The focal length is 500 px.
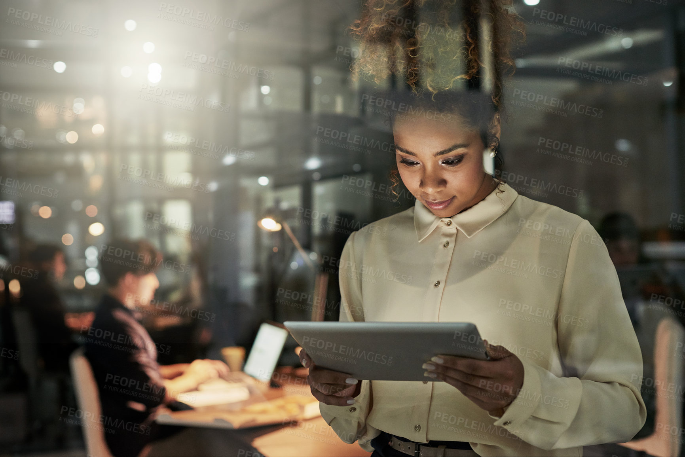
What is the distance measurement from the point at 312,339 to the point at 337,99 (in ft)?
4.30

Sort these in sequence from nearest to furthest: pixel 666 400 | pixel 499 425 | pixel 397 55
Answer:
pixel 499 425, pixel 397 55, pixel 666 400

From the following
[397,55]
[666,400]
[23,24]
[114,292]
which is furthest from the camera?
[23,24]

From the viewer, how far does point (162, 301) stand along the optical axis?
3.58m

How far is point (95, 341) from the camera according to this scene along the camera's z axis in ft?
8.75

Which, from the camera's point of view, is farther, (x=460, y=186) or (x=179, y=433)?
(x=179, y=433)

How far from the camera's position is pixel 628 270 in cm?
162

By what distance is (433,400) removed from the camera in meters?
1.28

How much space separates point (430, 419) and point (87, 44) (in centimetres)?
355

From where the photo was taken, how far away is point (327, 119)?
7.88 ft

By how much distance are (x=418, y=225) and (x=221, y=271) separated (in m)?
2.21

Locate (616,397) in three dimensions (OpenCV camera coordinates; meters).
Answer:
(0.66, 0.41, 1.19)

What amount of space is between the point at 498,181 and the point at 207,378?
6.63 feet

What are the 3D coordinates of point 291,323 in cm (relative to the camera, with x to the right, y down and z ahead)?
(-11, 21, 109)

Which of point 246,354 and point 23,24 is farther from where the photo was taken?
point 23,24

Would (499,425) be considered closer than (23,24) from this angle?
Yes

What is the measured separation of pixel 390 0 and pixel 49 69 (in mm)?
3263

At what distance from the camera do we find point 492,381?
1.05 meters

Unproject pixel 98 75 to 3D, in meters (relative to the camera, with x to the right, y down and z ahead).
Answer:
(-1.84, -1.15, 3.73)

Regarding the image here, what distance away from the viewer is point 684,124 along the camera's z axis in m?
2.24

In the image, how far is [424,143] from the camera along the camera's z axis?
133cm

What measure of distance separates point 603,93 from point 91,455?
108 inches

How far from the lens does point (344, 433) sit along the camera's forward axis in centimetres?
148
